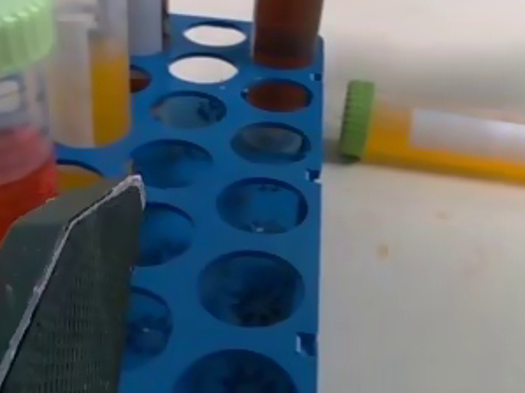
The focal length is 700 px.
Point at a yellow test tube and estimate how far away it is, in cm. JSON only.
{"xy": [515, 150], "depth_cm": 30.0}
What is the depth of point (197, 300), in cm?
17.2
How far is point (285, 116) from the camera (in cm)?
25.3
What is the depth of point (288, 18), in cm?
27.5
